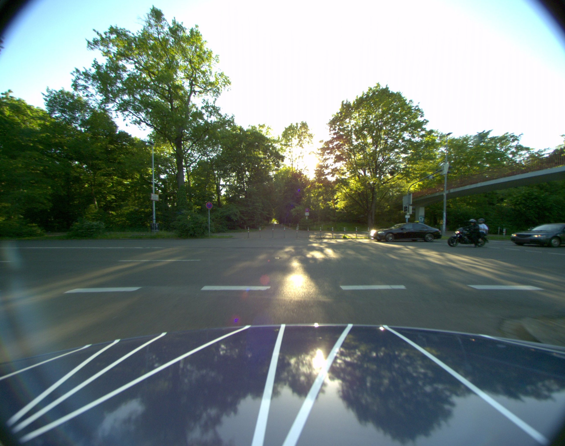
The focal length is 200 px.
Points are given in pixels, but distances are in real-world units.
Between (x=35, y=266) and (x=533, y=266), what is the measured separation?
17426mm

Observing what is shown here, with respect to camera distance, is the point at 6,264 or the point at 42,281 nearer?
the point at 42,281

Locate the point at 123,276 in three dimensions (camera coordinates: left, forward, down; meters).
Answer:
(4.74, 5.87, 1.52)

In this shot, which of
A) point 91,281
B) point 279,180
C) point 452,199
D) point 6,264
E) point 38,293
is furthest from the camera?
point 279,180

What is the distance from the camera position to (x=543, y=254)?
29.4 ft

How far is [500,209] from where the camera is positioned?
23426mm

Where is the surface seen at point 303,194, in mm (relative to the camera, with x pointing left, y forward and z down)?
(-4206, 42115, -6519)

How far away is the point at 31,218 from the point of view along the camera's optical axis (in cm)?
2565

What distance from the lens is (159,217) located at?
25596mm

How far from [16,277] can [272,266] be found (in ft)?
24.5

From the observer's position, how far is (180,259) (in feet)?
26.8

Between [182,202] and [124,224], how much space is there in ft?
28.8

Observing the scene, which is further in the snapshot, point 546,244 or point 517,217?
point 517,217

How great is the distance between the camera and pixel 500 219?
23266mm

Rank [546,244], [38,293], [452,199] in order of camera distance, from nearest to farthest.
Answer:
1. [38,293]
2. [546,244]
3. [452,199]

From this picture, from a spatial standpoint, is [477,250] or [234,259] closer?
[234,259]

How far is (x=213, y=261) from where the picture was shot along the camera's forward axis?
7.72m

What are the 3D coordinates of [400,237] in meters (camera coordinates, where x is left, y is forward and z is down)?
(-8.60, 14.60, 0.89)

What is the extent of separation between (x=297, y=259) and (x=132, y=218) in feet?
85.5

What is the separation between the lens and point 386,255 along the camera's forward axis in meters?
8.68

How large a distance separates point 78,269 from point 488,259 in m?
15.2

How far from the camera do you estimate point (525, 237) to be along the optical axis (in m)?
11.8

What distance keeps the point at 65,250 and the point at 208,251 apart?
739 cm
